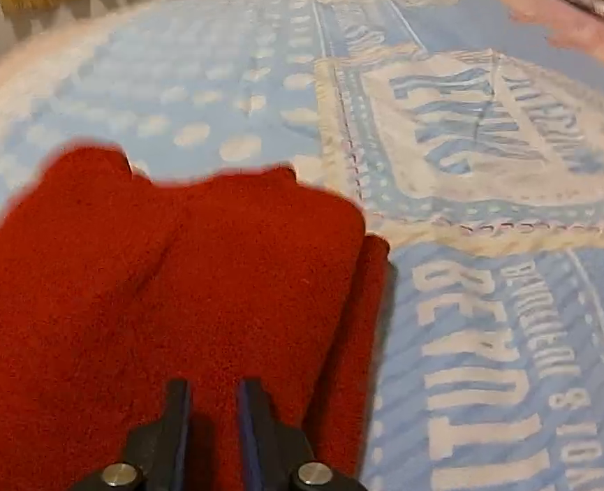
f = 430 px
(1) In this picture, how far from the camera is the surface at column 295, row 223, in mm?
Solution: 174
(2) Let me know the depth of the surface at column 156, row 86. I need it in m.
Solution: 0.440
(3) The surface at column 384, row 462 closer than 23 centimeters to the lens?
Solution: yes
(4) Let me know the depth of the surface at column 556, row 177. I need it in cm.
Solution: 24.6
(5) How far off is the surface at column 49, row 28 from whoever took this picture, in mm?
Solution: 1810
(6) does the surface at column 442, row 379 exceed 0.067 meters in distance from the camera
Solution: yes
